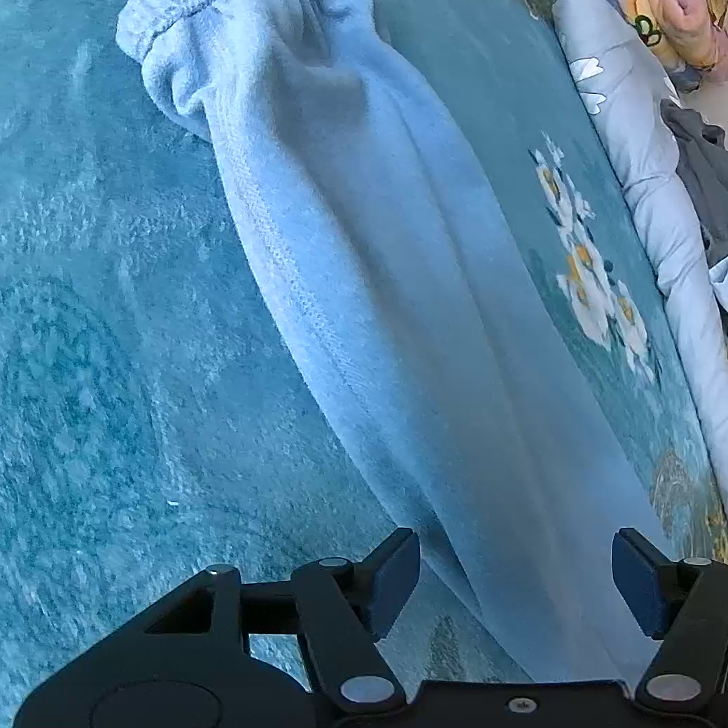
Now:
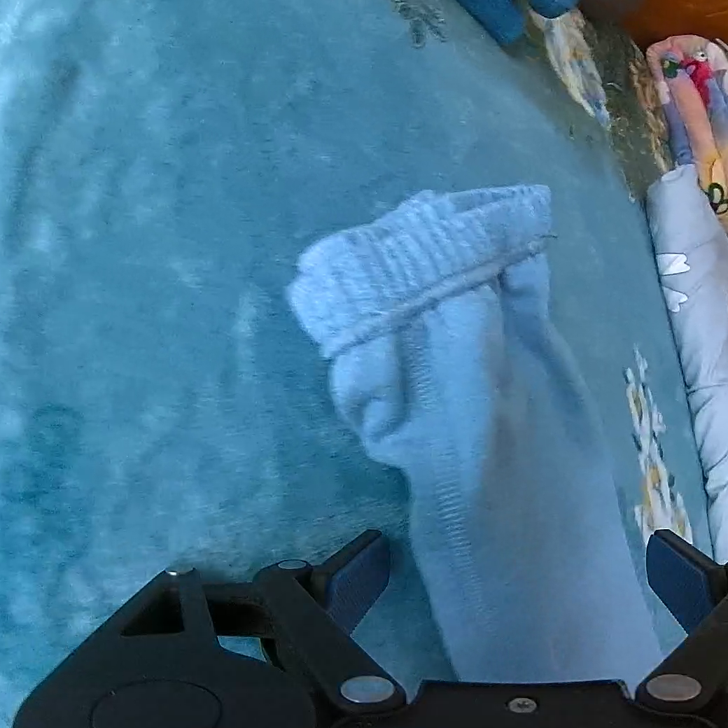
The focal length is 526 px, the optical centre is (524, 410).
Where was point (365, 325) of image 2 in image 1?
[162, 20]
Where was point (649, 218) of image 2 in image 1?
[557, 33]
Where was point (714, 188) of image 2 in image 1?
[641, 20]
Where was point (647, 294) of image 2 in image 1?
[558, 95]
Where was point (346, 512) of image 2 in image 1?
[160, 196]
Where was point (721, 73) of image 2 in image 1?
out of view
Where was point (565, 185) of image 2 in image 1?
out of view
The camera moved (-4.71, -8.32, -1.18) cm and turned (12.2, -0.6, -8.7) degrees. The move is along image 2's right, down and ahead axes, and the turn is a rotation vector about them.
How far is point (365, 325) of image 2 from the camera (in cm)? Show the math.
Match in image 1: (162, 20)
Lens distortion: too large to triangulate
Estimated depth ~ 12.7 cm
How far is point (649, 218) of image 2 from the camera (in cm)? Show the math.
Match in image 1: (557, 33)
Lens distortion: too large to triangulate
Estimated depth ~ 58.3 cm
